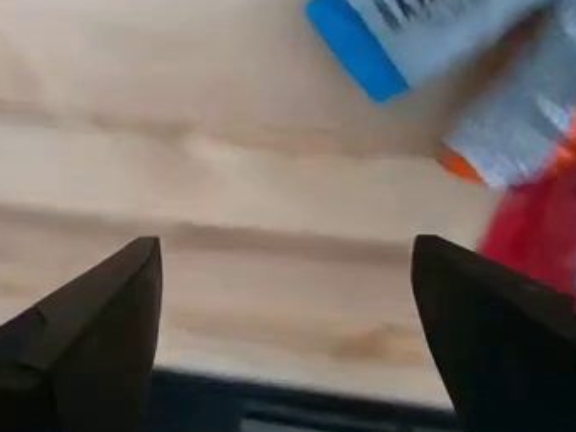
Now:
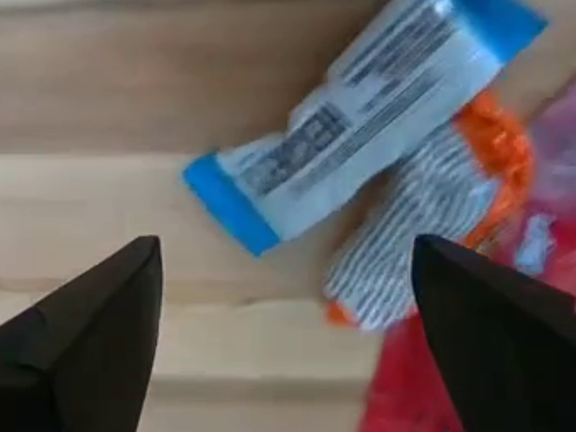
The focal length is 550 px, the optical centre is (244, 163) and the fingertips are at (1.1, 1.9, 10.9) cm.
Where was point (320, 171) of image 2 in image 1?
[464, 5]
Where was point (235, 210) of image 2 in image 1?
[360, 50]
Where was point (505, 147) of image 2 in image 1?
out of view
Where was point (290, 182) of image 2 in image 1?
[427, 17]
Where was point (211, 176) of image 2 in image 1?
[337, 11]
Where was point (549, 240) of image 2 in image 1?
out of view
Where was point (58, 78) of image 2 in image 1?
out of view
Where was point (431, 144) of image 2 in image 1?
out of view
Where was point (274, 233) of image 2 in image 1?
[402, 77]
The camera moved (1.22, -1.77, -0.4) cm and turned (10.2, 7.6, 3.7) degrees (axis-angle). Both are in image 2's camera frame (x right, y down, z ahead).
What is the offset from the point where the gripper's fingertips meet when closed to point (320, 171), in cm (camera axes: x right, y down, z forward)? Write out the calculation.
Match in image 1: (464, 5)
Lens distortion: small
Corrected for the turn = (464, 5) rotated by (-10.2, -7.6, -3.7) degrees = (370, 101)
Shift in y = 101 - 171 = -70 px
Pixels from centre = 101 - 163 = -62 px
Depth = (focal length * move down - pixels from centre * move ahead) / shift = (550 * (-1.77) - (-62) * (-0.4)) / (-70) = (-973.5 - 24.8) / (-70) = -998.3 / (-70) = 14.3 cm
Right of the camera = (x - centre x) * depth / focal length = (320 - 244) * 14.3 / 550 = 2.0 cm
Down from the camera = (y - centre y) * depth / focal length = (171 - 163) * 14.3 / 550 = 0.2 cm
Offset = (right, down, depth) - fingertips = (2.0, 0.2, 14.3) - (1.1, 1.9, 10.9) = (0.9, -1.7, 3.4) cm
Between the fingers? no
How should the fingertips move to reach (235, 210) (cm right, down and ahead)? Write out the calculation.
Match in image 1: (360, 50)
Lens distortion: small
Corrected for the turn = (360, 50) rotated by (-10.2, -7.6, -3.7) degrees = (280, 146)
Shift in y = 146 - 210 = -64 px
Pixels from centre = 146 - 163 = -17 px
Depth = (focal length * move down - pixels from centre * move ahead) / shift = (550 * (-1.77) - (-17) * (-0.4)) / (-64) = (-973.5 - 6.8) / (-64) = -980.3 / (-64) = 15.3 cm
Right of the camera = (x - centre x) * depth / focal length = (235 - 244) * 15.3 / 550 = -0.3 cm
Down from the camera = (y - centre y) * depth / focal length = (210 - 163) * 15.3 / 550 = 1.3 cm
Offset = (right, down, depth) - fingertips = (-0.3, 1.3, 15.3) - (1.1, 1.9, 10.9) = (-1.4, -0.6, 4.4) cm
Between the fingers? no
